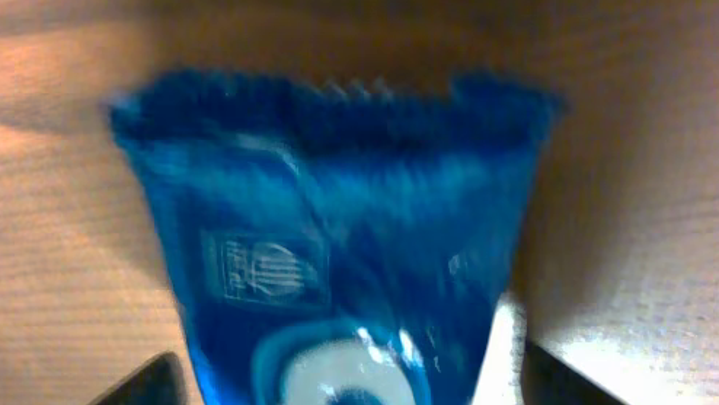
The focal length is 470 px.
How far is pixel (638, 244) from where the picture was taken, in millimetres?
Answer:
87 millimetres, roughly.
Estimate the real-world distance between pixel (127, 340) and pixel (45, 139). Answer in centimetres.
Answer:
The distance is about 5.2 centimetres.
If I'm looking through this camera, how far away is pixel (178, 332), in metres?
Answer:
The depth is 0.111 metres.
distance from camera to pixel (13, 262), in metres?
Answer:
It's 0.110 metres away.
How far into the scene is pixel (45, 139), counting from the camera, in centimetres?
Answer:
Somewhere near 9.6 centimetres.
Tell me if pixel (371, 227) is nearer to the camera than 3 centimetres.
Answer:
no
